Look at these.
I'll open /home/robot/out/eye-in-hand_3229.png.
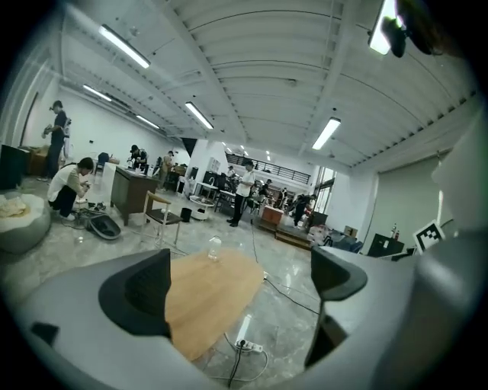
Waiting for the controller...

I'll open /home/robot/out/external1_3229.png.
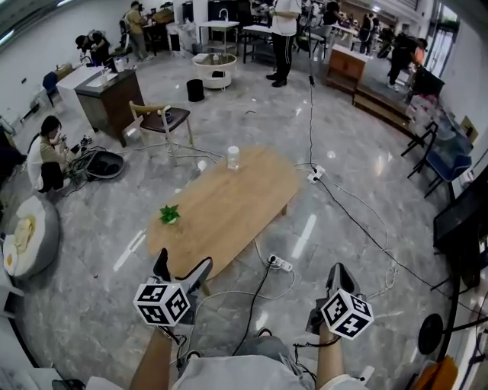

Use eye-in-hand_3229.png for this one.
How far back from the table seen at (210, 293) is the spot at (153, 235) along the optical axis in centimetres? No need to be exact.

90 centimetres, approximately.

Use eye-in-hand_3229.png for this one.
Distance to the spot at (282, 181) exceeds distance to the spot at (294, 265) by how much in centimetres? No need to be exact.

Estimated 279 centimetres.

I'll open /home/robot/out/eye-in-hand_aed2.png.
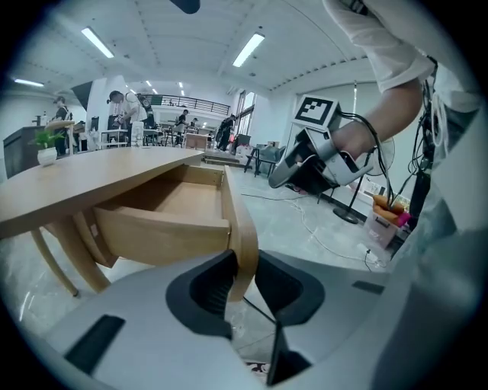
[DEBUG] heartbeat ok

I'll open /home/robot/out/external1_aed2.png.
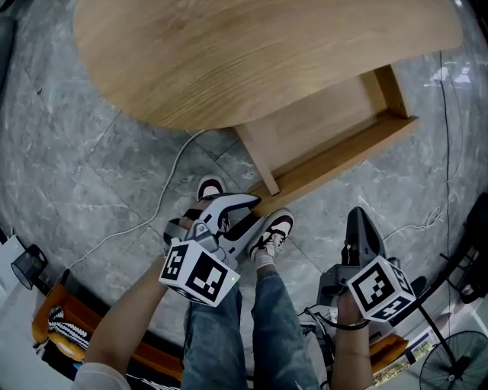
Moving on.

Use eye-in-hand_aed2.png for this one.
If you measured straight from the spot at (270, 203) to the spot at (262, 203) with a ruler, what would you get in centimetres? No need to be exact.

They're about 11 centimetres apart.

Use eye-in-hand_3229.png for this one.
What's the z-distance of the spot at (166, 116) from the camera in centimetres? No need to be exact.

Roughly 344 centimetres.

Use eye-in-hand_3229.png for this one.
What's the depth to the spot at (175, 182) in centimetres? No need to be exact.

Close to 460 centimetres.

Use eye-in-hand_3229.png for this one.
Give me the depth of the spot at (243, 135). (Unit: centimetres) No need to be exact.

I'd say 351 centimetres.

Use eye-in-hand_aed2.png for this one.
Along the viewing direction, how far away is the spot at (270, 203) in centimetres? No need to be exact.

About 131 centimetres from the camera.

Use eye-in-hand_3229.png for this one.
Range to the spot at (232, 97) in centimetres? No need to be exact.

Looks like 207 centimetres.

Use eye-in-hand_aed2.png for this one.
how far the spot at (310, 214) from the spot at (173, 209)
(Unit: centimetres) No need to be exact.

roughly 139 centimetres

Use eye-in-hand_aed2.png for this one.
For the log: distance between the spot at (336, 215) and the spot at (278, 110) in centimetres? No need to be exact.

Looks like 342 centimetres.

